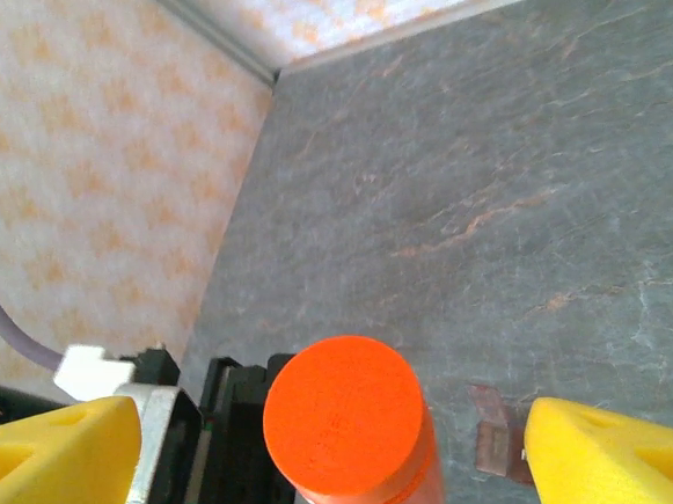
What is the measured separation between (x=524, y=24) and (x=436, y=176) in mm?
194

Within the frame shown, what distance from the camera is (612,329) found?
34.7 cm

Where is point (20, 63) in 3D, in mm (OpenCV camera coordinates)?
(-432, -258, 607)

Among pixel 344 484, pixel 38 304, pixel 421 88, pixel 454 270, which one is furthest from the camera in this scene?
pixel 38 304

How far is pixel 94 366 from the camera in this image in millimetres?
173

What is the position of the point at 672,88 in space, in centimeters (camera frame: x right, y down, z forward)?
(28.0, -13.6, 37.6)

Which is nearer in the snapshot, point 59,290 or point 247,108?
point 59,290

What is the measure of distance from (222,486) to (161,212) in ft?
2.116

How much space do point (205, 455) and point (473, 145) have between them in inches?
16.22

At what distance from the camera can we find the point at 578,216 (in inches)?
15.42

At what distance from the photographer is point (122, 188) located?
714 millimetres

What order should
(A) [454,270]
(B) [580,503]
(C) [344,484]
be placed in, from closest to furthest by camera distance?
(B) [580,503], (C) [344,484], (A) [454,270]

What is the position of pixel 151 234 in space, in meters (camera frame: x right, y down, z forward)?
(-0.310, -0.029, 0.752)

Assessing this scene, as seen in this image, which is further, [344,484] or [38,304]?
[38,304]

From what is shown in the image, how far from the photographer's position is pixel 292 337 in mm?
576

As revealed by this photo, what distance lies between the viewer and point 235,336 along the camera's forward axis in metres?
0.654

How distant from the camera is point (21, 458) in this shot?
69 millimetres

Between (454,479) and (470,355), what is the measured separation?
0.106 metres

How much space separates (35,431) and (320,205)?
22.13 inches

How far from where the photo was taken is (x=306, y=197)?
2.143ft

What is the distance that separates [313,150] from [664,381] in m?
0.513

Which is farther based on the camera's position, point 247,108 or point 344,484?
point 247,108

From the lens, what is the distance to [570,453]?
78mm
